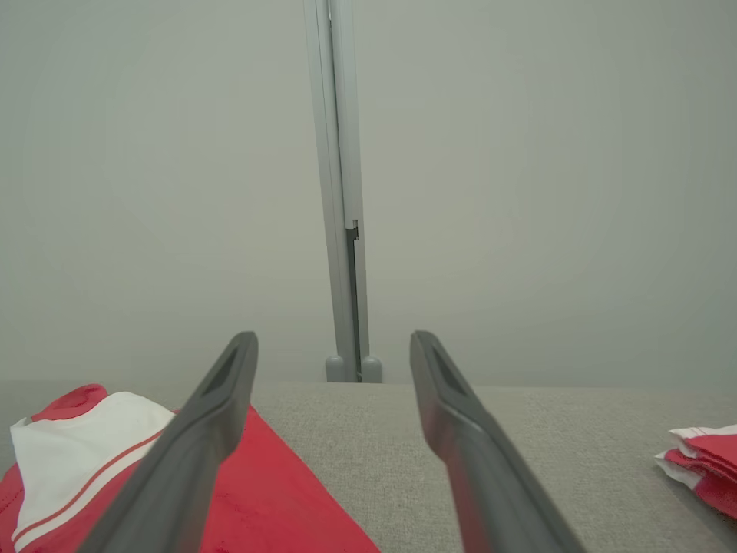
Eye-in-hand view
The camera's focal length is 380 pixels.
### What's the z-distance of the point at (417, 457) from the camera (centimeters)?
28.1 centimeters

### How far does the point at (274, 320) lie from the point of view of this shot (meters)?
0.716 meters

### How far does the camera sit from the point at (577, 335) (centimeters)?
66.3 centimeters

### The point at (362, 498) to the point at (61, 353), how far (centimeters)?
88.7 centimeters

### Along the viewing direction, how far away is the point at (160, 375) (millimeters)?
774 millimeters

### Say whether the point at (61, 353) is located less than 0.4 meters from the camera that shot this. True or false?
false

